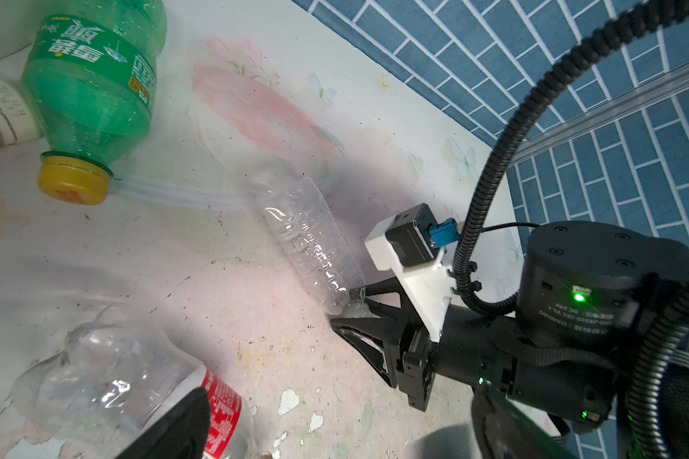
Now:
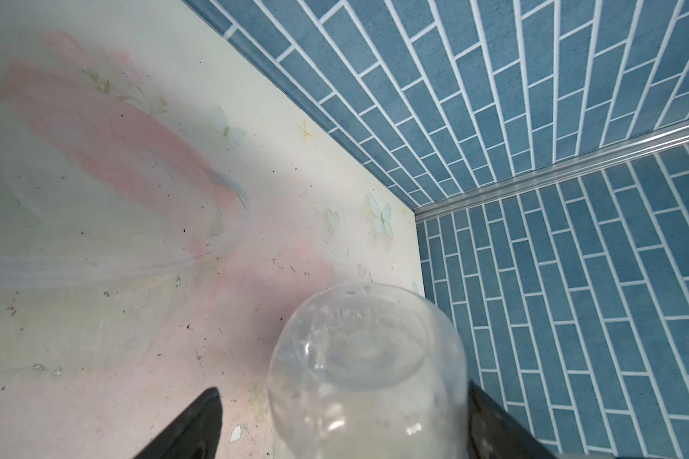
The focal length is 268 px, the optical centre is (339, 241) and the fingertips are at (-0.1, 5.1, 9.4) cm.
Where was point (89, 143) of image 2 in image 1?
[240, 113]
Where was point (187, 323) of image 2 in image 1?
[314, 242]
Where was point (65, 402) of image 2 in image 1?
[254, 283]
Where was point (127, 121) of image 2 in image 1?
[258, 94]
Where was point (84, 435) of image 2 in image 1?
[266, 305]
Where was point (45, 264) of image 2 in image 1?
[231, 195]
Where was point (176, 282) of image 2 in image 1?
[303, 211]
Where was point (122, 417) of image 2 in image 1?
[284, 299]
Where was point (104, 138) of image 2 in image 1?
[247, 108]
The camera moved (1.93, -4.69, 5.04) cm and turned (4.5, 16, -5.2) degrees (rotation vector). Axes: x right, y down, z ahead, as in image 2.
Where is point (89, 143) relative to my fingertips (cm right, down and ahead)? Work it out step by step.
Match in image 1: (240, 113)
Lens distortion: small
Corrected for the turn = (240, 113) rotated by (-4.5, -16, 5.2) degrees = (162, 108)
Shift in x = 162 - 89 = 73 px
Pixels from centre = 162 - 339 = -177 px
Depth = (focal length * move right - pixels from centre * move ahead) / shift = (268 * 1.93 - (-177) * 5.04) / 73 = (517.24 - (-892.08)) / 73 = 1409.32 / 73 = 19.3 cm
Right of the camera ≈ -18.0 cm
Down from the camera ≈ -6.7 cm
Offset = (right, down, depth) - fingertips = (-18.0, -6.7, 19.3) - (-0.1, 5.1, 9.4) = (-17.9, -11.8, 9.9) cm
Would closing now pinch that exact spot? no
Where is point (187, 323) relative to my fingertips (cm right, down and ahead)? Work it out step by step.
Match in image 1: (314, 242)
Lens distortion: small, but non-square pixels can throw off triangulation
Estimated depth ≈ 22.7 cm
Right of the camera ≈ -12.9 cm
Down from the camera ≈ 6.4 cm
Offset = (right, down, depth) - fingertips = (-12.9, 6.4, 22.7) - (-0.1, 5.1, 9.4) = (-12.8, 1.3, 13.3) cm
Would closing now pinch that exact spot? no
